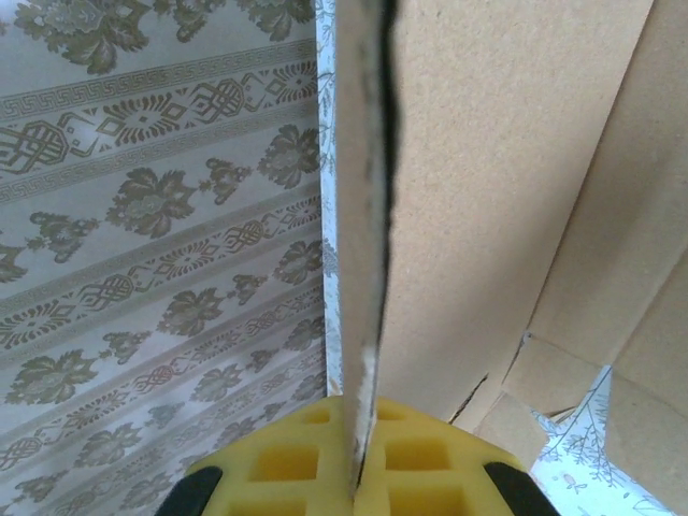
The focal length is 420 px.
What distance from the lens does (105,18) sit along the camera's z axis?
26.4 centimetres

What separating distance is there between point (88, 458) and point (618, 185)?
56.6 centimetres

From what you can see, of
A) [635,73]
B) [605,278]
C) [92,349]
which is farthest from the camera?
[92,349]

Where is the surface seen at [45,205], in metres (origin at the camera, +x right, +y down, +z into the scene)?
(-0.219, -0.038, 0.301)

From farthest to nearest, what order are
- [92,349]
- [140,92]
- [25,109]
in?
[92,349], [140,92], [25,109]

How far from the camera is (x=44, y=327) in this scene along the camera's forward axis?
13.85 inches

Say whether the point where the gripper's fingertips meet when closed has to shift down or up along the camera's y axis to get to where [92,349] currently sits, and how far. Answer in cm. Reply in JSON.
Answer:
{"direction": "down", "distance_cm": 5.2}

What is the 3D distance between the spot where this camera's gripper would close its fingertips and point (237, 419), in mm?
584

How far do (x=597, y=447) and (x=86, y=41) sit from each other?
42.7cm

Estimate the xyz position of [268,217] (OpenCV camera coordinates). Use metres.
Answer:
(-0.082, -0.042, 0.439)

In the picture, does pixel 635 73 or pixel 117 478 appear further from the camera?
pixel 117 478

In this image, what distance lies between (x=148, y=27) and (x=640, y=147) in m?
0.30

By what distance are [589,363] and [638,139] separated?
0.14 meters

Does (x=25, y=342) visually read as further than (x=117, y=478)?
No

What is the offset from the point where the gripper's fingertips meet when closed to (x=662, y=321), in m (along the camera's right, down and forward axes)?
(0.157, -0.003, 0.114)

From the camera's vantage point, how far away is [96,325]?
382mm

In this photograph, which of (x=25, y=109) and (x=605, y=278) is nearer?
(x=605, y=278)

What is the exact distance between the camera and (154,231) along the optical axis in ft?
1.20

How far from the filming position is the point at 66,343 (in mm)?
373

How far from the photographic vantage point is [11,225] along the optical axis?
0.29m

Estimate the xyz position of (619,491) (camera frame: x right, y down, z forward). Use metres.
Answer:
(0.184, 0.158, 0.280)

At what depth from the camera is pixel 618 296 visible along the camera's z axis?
0.22 metres

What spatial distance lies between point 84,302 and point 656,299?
41.4 centimetres

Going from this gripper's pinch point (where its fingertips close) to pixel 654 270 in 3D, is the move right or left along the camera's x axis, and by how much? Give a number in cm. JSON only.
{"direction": "right", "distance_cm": 14.8}

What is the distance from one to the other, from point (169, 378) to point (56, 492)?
17.5 centimetres

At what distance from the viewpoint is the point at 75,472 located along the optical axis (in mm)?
468

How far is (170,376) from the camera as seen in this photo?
0.48 m
